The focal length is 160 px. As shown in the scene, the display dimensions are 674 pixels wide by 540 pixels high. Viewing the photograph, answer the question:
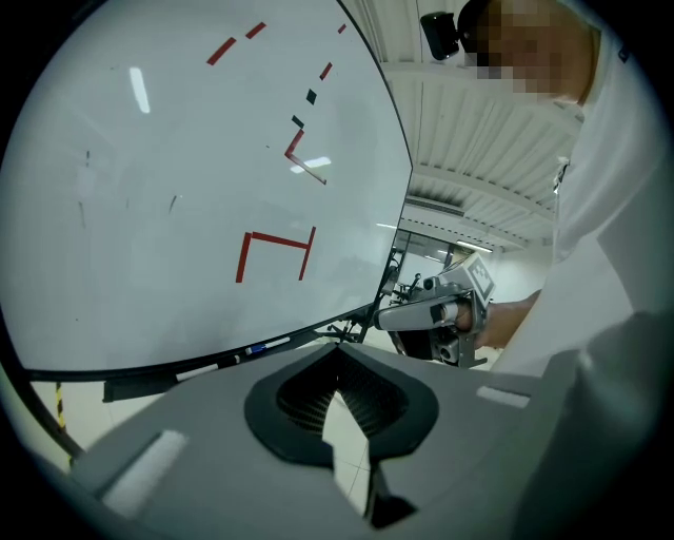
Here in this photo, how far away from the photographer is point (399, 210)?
84.2 cm

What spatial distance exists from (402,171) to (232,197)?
0.824 metres

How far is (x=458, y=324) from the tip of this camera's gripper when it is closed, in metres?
0.172

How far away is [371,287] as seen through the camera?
80.4cm

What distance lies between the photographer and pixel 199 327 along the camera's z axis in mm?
185

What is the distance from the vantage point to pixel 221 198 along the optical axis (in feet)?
0.561

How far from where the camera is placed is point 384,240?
0.769 meters

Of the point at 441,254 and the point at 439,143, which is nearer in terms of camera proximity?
the point at 439,143

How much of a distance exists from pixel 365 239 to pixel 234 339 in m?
0.497

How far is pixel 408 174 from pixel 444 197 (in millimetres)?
3065

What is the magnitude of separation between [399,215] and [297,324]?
0.811 metres

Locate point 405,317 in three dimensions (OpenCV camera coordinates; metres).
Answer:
(0.075, 0.057, 0.167)

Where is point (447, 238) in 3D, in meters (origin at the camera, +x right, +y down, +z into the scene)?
(3.529, -0.948, 4.586)

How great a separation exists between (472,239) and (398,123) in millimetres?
5598

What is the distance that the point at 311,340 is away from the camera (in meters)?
0.387

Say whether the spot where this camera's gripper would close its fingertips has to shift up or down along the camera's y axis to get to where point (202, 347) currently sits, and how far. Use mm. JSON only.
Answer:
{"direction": "down", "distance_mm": 74}

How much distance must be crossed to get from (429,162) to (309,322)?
3.001 metres

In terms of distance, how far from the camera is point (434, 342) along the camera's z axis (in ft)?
0.660

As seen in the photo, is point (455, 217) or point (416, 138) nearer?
point (416, 138)

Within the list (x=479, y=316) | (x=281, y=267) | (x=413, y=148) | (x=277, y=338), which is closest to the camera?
(x=479, y=316)

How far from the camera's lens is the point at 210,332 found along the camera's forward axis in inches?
7.90

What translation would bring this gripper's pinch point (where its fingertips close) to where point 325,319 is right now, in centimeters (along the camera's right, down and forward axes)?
(-5.1, 11.3, 39.0)

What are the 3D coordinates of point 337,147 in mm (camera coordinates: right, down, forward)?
(-4, -274, 310)

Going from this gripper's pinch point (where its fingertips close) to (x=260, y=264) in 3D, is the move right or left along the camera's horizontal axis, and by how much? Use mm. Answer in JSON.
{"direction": "left", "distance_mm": 142}

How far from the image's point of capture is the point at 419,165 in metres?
2.306

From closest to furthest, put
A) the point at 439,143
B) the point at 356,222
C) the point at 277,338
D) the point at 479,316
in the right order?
the point at 479,316 < the point at 277,338 < the point at 356,222 < the point at 439,143

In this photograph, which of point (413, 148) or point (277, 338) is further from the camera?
point (413, 148)
